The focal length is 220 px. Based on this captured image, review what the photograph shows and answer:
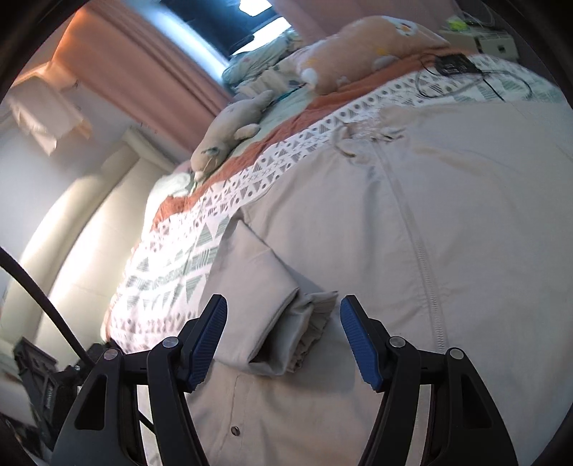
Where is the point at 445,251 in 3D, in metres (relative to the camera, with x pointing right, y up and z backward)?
(0.181, -0.007, -0.215)

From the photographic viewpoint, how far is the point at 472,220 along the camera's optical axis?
8.10 inches

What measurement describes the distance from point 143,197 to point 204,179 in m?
0.483

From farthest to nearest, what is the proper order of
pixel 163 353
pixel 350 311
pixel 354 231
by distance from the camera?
1. pixel 354 231
2. pixel 350 311
3. pixel 163 353

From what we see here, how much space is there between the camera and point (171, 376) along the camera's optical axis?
0.201 feet

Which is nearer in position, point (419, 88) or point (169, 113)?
point (419, 88)

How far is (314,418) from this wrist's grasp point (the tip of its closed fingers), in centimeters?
15.5

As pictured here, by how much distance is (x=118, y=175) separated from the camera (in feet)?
3.882

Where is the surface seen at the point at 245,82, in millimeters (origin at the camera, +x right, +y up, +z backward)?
(-273, 1146, -1332)

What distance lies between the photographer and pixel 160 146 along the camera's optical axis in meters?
1.493

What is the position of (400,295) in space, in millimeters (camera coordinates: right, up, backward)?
(125, -55, -224)

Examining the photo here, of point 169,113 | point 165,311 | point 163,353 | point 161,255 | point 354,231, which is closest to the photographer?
point 163,353

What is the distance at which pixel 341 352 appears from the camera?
0.738 ft

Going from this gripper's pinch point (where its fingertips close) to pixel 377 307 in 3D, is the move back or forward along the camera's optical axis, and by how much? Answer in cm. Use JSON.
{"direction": "forward", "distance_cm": 10.5}

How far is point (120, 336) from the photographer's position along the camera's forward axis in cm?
64.2

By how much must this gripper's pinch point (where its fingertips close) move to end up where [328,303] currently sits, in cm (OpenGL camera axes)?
(4.8, -2.7, -11.6)

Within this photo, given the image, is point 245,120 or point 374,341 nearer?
point 374,341

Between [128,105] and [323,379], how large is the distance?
6.267 feet

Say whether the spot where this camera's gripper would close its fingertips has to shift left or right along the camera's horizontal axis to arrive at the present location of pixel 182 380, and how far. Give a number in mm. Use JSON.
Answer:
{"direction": "left", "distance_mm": 36}

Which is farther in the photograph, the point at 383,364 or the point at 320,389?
the point at 320,389

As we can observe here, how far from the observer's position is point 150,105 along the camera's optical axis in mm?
1228

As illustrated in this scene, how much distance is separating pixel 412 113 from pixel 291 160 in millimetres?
351

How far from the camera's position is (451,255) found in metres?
0.207

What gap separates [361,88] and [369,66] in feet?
0.611

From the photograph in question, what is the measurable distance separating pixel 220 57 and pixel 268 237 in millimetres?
1757

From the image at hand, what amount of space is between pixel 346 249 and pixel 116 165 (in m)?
1.595

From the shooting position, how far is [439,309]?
186 millimetres
